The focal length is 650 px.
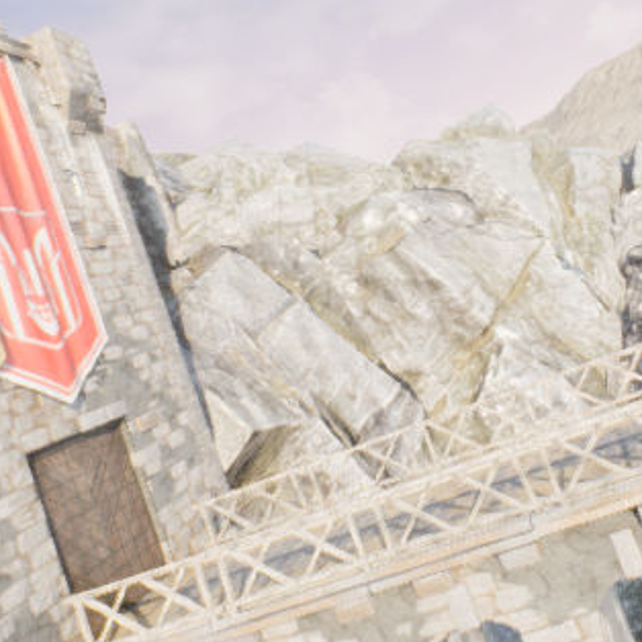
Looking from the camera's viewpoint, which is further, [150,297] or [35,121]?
[150,297]

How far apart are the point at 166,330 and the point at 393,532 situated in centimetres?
974

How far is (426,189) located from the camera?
108ft

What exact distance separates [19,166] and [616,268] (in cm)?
2333

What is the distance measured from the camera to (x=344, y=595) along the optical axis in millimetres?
12076

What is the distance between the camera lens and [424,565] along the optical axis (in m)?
11.6

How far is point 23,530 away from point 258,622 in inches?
196

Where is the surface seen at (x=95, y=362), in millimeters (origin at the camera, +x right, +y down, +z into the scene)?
(-5189, 807, 17448)

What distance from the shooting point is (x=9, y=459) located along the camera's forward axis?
48.1ft

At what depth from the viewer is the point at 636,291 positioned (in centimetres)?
2653

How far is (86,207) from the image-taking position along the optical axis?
18924 millimetres

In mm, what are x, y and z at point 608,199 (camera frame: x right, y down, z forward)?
(14805, -6243, 31131)

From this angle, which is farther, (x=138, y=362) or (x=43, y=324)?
(x=138, y=362)

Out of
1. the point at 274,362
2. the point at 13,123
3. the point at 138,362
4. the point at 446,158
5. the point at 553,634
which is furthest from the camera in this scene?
the point at 446,158

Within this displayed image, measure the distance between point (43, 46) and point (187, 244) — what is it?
9580 millimetres

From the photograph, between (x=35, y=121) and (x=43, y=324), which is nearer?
(x=43, y=324)

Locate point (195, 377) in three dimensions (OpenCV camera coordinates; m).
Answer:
(-3.75, 1.58, 22.64)

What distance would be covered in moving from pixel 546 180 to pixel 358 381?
50.0ft

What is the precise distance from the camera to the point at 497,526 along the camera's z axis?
11114 millimetres

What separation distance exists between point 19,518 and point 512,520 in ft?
30.6

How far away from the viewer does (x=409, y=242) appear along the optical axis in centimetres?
2820

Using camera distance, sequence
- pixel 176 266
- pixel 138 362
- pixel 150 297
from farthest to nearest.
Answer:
pixel 176 266, pixel 150 297, pixel 138 362

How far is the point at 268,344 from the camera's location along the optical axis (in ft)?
81.5
